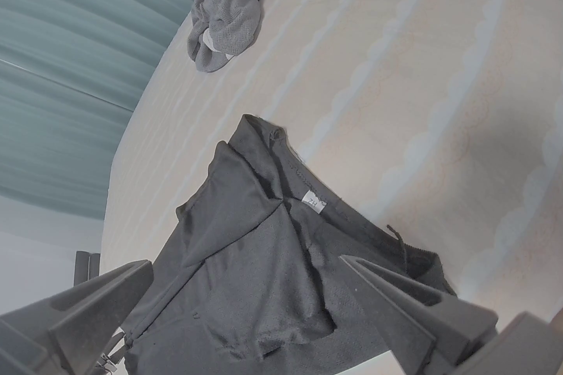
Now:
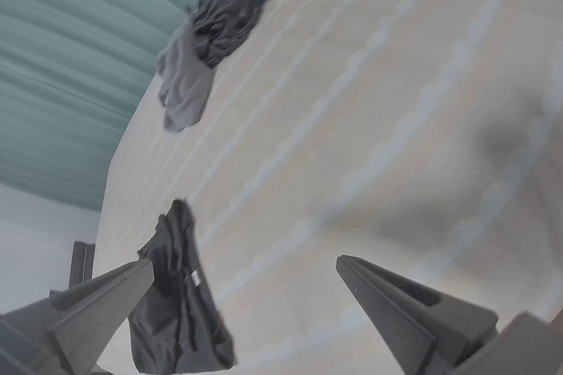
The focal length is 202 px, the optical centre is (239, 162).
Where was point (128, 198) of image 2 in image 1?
[145, 175]
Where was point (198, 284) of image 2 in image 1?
[321, 210]
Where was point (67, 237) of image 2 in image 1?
[68, 248]
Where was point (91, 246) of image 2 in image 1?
[95, 253]
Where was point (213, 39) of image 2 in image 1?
out of view
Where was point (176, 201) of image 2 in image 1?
[245, 117]
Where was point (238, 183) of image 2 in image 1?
[357, 53]
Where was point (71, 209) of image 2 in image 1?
[73, 217]
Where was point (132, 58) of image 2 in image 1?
[136, 48]
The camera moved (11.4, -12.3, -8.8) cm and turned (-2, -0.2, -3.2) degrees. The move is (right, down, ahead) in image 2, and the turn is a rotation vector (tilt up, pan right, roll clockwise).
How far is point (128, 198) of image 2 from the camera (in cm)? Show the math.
In image 1: (145, 175)
Lens distortion: too large to triangulate
Depth by eye: about 63.7 cm
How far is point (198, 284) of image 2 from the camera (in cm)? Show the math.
In image 1: (321, 210)
Lens distortion: too large to triangulate
Depth by eye: about 23.2 cm
